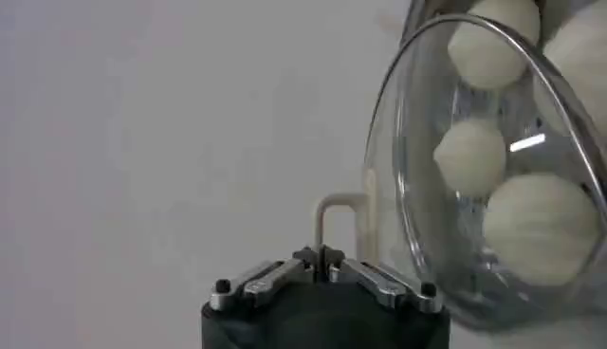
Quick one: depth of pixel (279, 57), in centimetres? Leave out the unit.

59.6

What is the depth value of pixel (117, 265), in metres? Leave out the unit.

0.489

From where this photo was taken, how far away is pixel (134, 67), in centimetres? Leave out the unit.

59.0

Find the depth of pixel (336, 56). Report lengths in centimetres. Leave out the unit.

59.9

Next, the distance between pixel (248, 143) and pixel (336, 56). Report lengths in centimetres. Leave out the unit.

24.2

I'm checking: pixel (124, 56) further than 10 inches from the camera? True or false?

True

